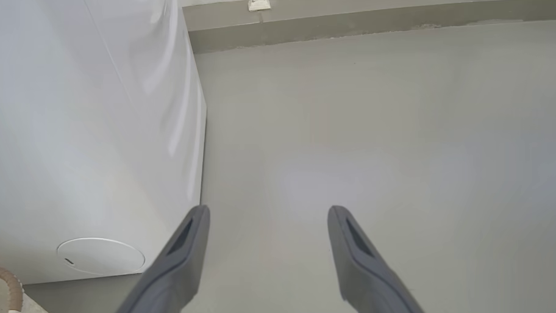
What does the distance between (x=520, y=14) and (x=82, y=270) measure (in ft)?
4.343

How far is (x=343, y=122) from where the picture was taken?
664 mm

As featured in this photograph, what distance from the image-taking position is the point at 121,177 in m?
0.275

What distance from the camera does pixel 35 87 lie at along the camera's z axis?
0.658ft

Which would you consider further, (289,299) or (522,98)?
(522,98)

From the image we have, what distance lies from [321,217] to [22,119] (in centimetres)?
40.9

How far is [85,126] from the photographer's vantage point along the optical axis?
0.230m

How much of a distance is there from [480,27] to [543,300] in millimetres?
845

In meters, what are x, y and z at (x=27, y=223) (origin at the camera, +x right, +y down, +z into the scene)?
(-0.279, 0.075, 0.308)

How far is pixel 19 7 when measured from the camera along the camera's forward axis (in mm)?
165

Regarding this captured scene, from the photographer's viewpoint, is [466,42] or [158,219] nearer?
[158,219]

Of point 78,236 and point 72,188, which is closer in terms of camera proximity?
point 72,188

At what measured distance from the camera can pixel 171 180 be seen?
1.203ft

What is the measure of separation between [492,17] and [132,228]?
3.809ft

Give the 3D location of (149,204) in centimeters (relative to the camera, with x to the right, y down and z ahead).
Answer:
(-13.7, 5.1, 30.9)

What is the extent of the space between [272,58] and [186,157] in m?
0.525

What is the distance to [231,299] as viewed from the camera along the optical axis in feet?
1.338

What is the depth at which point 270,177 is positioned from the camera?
1.851ft

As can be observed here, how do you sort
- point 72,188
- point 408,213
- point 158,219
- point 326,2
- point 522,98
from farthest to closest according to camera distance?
point 326,2, point 522,98, point 408,213, point 158,219, point 72,188

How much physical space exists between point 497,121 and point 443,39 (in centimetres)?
37.5

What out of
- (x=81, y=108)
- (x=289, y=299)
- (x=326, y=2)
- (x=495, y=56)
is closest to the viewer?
(x=81, y=108)

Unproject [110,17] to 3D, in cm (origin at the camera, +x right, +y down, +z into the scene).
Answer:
(-14.2, -11.8, 24.5)

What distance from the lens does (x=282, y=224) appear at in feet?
1.608
